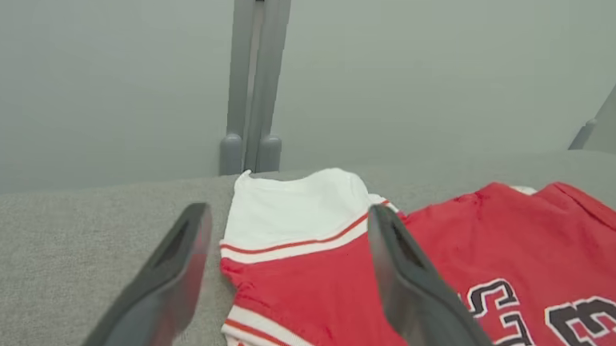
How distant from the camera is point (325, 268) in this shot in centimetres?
27.8

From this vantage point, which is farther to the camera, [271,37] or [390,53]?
[390,53]

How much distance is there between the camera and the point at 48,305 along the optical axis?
0.722 ft

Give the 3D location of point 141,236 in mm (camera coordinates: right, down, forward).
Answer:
(-126, 48, 285)

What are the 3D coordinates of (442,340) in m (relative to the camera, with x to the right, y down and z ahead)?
(0.024, 0.030, 0.069)

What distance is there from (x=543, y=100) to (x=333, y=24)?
633mm

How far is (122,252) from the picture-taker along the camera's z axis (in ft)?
0.873

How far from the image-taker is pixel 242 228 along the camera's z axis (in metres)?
0.296

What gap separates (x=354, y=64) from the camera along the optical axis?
0.695 metres

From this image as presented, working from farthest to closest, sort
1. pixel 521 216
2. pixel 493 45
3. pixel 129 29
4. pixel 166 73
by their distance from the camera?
1. pixel 493 45
2. pixel 166 73
3. pixel 129 29
4. pixel 521 216

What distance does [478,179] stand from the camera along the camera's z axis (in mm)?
458

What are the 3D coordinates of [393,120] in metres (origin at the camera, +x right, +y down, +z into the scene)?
(0.171, -0.106, 0.813)

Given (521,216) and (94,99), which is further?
(94,99)

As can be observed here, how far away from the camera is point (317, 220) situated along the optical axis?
12.72 inches

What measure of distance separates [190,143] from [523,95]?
75.8 cm

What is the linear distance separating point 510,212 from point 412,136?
0.510m

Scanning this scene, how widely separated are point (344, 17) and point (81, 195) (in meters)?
0.480

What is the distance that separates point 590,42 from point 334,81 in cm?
64.1

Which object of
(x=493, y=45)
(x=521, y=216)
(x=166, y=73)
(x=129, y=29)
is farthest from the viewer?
(x=493, y=45)

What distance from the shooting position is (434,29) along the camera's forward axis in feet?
2.367

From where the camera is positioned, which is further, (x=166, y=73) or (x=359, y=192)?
(x=166, y=73)

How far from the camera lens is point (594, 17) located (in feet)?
2.887

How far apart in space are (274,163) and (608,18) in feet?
2.642
